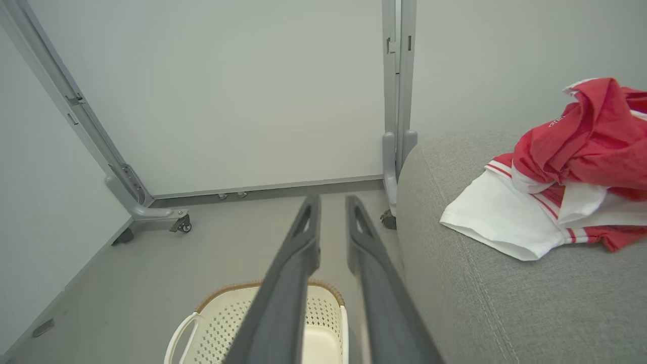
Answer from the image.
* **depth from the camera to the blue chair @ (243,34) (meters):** Can't see any blue chair.
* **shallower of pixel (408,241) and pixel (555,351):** pixel (555,351)
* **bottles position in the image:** No bottles in view.
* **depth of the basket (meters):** 0.539
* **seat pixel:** (505,304)
